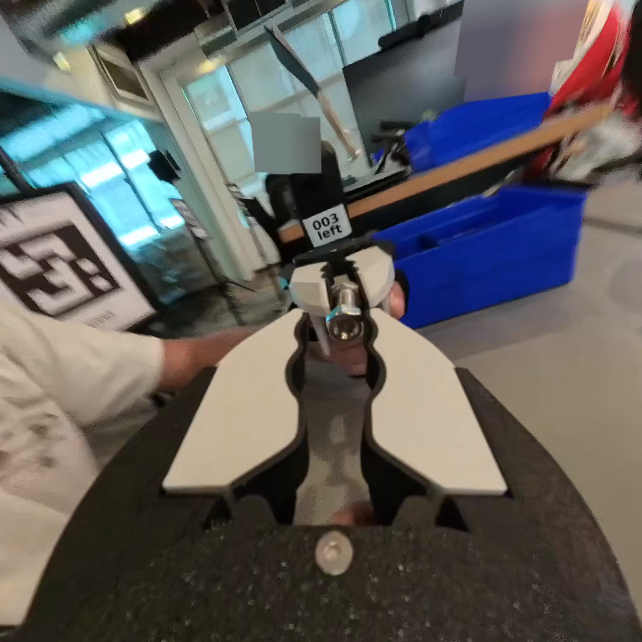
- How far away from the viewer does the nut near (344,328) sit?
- Around 0.15 m.
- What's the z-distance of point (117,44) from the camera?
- 3.99 m from the camera.
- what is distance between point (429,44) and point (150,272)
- 4.26 m
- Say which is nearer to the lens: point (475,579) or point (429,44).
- Point (475,579).
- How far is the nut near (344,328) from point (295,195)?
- About 0.17 m, straight-line.
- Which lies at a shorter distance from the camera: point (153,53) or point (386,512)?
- Point (386,512).
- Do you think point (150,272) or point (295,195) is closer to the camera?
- That would be point (295,195).
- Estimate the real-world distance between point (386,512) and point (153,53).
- 5.50 m
